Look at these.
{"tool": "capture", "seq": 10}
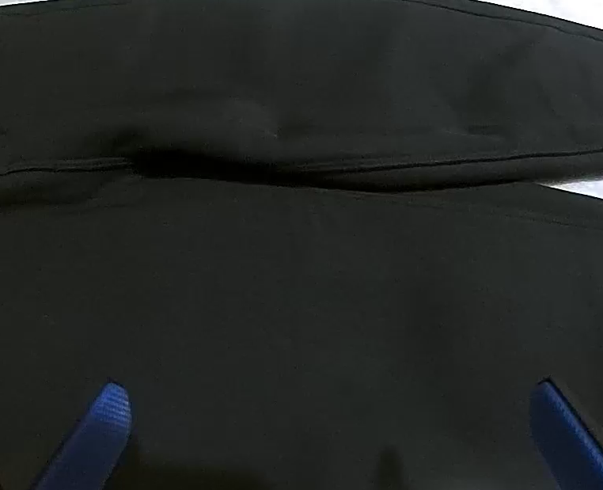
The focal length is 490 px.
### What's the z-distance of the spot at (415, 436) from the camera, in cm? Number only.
17.0

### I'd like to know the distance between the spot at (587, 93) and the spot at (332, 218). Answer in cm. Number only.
17.0

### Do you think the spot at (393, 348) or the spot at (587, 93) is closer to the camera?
spot at (393, 348)

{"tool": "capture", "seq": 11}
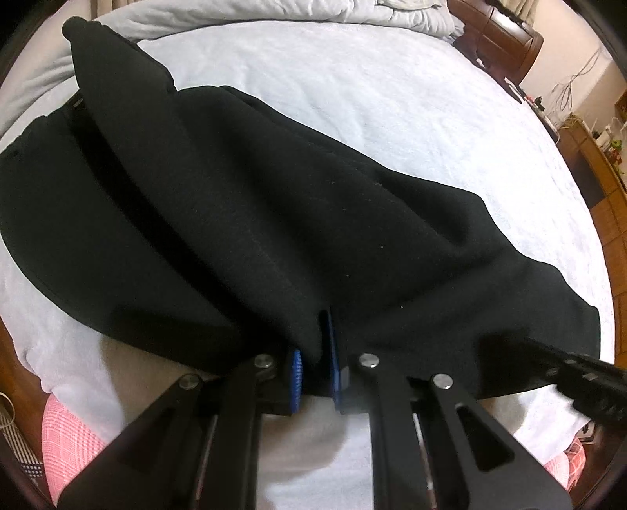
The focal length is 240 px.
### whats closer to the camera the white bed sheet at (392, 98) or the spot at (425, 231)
spot at (425, 231)

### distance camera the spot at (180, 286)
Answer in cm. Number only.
9.6

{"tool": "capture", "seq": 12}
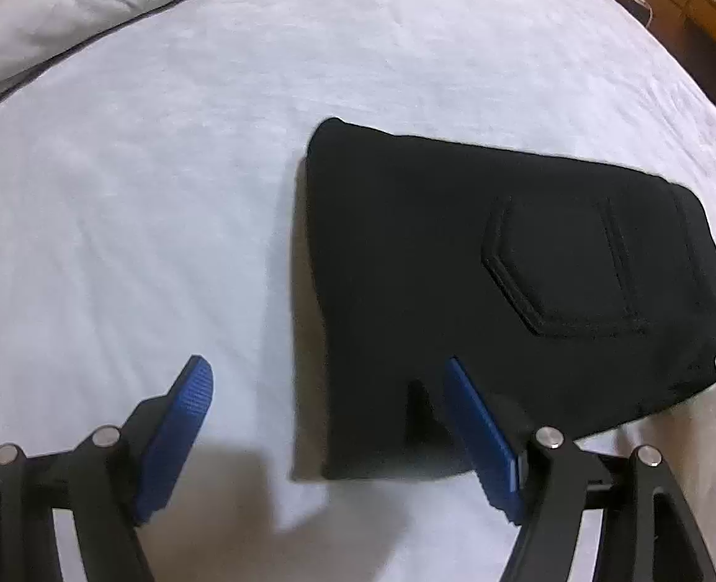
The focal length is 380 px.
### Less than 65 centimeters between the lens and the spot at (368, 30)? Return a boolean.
true

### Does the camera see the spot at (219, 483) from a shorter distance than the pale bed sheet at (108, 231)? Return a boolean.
true

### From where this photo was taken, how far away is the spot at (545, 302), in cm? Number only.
19.3

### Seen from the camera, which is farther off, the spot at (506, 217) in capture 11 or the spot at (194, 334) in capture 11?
spot at (506, 217) in capture 11

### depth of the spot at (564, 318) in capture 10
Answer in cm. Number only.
18.5

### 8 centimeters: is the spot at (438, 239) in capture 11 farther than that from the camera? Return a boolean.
true

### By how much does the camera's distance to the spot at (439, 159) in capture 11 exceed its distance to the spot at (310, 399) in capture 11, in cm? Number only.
10.8

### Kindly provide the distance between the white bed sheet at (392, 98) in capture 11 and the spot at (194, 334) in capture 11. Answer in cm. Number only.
32.8

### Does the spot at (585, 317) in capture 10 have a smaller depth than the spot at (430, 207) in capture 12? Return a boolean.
true

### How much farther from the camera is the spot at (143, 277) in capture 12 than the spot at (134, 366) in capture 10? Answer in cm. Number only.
3.1

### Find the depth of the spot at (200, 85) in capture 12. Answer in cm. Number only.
31.1

